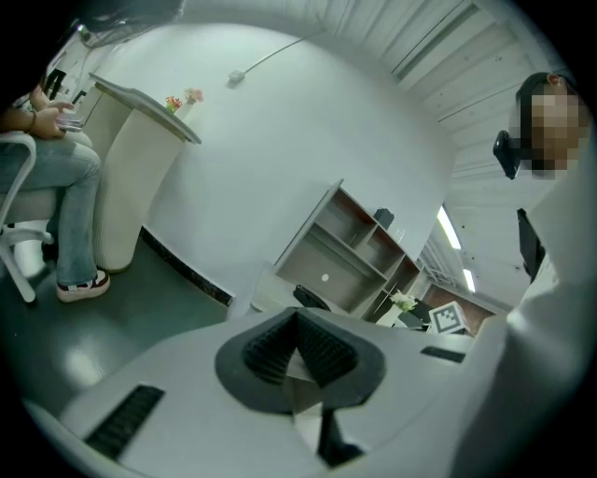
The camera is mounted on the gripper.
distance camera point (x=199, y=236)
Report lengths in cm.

74.4 cm

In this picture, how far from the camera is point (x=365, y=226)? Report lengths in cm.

81.6 cm

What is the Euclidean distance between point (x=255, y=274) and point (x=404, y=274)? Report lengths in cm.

108.8 cm

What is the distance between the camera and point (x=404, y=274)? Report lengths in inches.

36.4 in

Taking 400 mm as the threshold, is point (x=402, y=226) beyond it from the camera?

yes

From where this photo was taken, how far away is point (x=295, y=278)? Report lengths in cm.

84.0 cm

